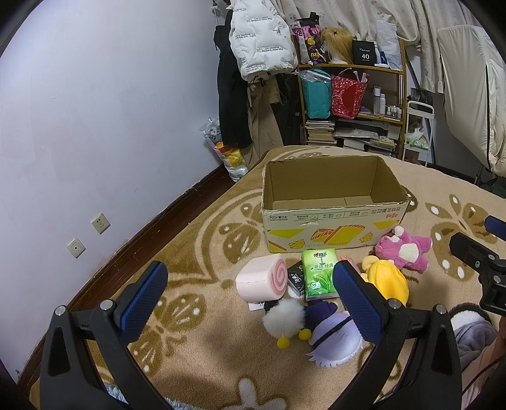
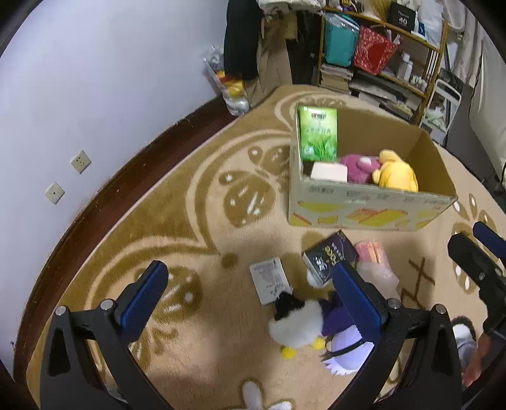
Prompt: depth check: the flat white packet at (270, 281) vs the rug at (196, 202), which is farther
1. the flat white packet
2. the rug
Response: 2.

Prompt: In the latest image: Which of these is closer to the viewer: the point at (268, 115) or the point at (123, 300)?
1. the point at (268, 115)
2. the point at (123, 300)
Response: 2.

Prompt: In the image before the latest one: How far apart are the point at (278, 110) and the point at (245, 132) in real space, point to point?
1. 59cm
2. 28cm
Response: 2.

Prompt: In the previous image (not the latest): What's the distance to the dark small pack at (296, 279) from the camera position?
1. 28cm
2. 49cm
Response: 1.

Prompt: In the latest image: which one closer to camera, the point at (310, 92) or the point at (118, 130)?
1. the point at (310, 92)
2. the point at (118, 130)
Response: 1.

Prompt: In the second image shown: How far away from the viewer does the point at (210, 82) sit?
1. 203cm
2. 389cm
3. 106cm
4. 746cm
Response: 3.

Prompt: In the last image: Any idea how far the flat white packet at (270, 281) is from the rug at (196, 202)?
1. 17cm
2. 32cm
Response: 1.

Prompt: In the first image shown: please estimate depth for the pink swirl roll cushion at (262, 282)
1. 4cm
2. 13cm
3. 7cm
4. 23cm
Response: 4.

